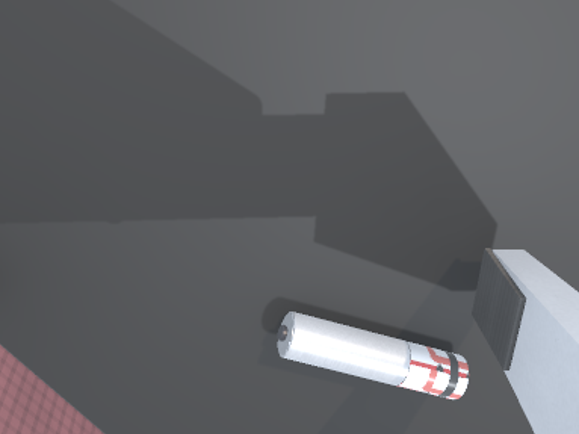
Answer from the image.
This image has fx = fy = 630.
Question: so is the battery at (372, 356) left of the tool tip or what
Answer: nope

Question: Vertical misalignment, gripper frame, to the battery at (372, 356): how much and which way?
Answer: down by 17mm

